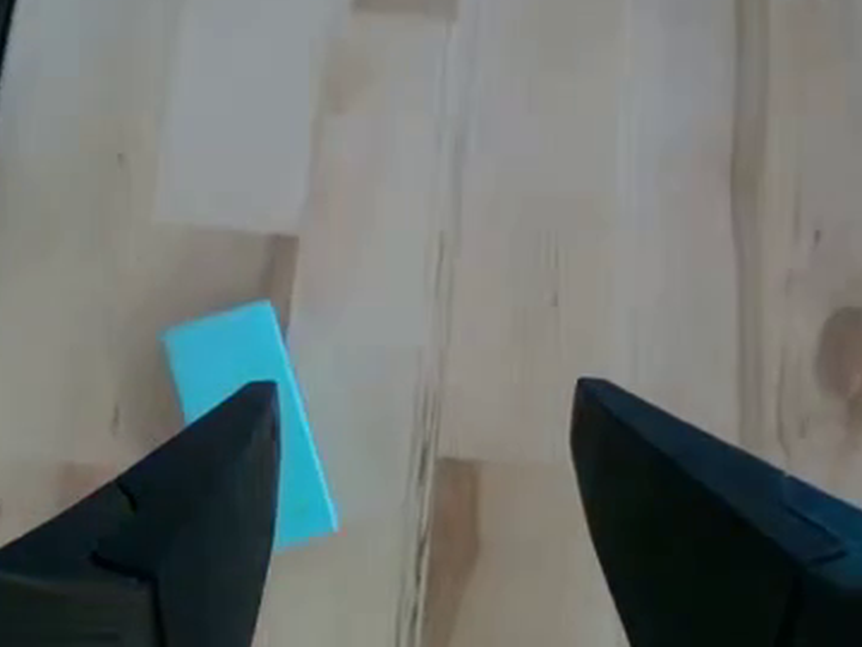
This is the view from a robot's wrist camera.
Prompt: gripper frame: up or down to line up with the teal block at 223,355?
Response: down

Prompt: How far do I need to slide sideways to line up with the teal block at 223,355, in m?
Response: left 0.047m

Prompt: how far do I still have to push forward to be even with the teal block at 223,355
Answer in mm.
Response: roughly 85mm

